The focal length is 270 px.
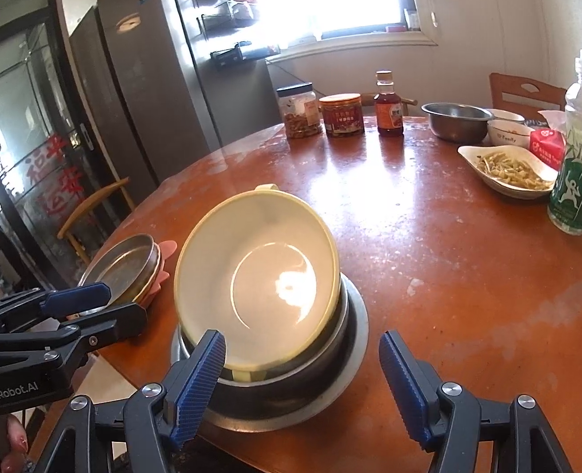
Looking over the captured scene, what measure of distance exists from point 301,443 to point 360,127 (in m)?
0.640

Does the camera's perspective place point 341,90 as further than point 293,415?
Yes

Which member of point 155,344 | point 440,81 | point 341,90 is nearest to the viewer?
point 155,344

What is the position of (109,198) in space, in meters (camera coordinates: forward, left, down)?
(1.614, 1.280, -0.296)

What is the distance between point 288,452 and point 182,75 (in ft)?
3.815

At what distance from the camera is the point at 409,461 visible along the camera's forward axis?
0.379 feet

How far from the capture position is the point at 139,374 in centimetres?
21.7

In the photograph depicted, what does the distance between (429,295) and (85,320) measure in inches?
10.04

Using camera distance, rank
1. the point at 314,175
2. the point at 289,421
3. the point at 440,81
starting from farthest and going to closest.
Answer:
the point at 440,81 > the point at 314,175 > the point at 289,421

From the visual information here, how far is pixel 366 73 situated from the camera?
1220mm

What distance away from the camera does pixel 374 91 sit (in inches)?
49.70

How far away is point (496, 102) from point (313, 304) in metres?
1.241

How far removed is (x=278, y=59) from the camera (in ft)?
4.387

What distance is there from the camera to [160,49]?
0.833 m

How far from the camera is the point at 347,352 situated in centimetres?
15.0

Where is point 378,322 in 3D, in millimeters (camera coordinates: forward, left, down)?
(211, -72, 70)

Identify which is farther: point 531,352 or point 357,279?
point 357,279

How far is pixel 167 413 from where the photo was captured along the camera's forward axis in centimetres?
6.2

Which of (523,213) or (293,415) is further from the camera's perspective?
(523,213)

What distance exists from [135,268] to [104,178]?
1.730 metres

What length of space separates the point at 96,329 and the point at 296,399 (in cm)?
11.4

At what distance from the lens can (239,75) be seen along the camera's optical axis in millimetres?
1161

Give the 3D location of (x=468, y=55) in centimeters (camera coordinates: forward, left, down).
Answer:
(91.3, -84.1, -92.6)
